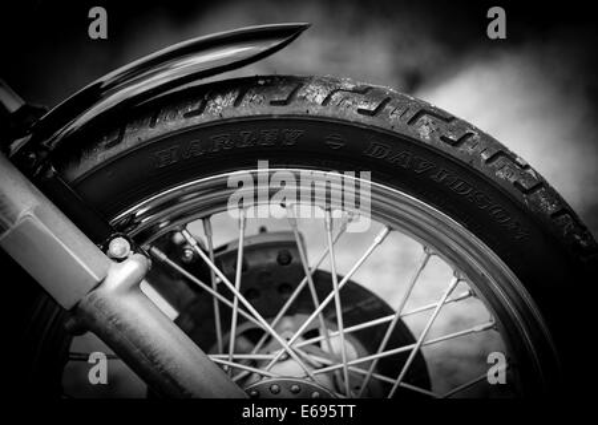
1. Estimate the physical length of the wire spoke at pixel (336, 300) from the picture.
roughly 0.201 metres
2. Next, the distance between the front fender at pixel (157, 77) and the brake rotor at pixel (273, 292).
roughly 0.317 metres
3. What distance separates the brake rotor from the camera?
roughly 1.037 metres
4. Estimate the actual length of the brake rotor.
roughly 0.317 metres
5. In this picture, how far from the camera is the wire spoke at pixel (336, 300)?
roughly 0.925 metres
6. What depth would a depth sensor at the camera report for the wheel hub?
roughly 0.917 metres
